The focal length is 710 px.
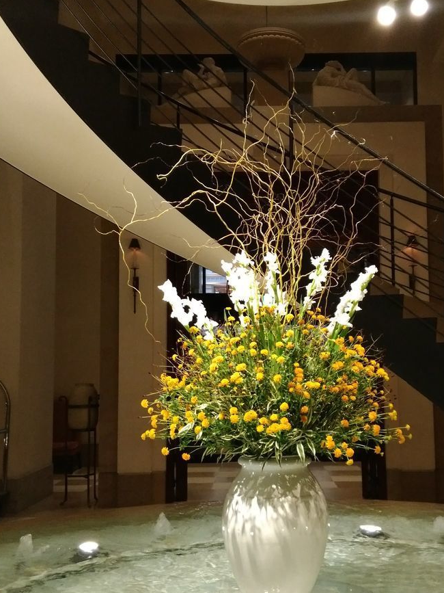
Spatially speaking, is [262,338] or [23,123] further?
[23,123]

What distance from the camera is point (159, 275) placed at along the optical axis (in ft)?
22.4

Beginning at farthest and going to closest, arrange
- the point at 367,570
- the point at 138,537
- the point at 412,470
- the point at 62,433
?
the point at 62,433, the point at 412,470, the point at 138,537, the point at 367,570

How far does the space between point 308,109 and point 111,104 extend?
1.18m

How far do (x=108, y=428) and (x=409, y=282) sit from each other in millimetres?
3064

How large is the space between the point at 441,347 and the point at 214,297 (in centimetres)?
534

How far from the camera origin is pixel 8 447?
6.44m

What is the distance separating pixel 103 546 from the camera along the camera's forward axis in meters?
3.53

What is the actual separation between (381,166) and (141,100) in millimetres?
3141

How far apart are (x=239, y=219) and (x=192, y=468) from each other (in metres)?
5.10

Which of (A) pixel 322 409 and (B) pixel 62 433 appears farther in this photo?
(B) pixel 62 433

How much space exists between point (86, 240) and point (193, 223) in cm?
587

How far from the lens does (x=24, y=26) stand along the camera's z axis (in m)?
3.15

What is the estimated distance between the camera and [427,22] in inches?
354

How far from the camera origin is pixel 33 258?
7.03 m

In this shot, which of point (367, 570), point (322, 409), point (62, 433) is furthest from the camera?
point (62, 433)

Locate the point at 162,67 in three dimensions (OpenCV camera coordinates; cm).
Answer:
(-66, -258, 816)

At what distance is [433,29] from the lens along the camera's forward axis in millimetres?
8927

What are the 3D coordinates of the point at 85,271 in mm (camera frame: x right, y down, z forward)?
(-1916, -342, 10158)

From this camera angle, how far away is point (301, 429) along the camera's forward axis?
243 centimetres

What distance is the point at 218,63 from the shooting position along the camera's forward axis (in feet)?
27.4

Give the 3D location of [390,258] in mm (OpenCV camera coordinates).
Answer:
(1612, -366, 6758)

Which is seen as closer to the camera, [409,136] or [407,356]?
[407,356]
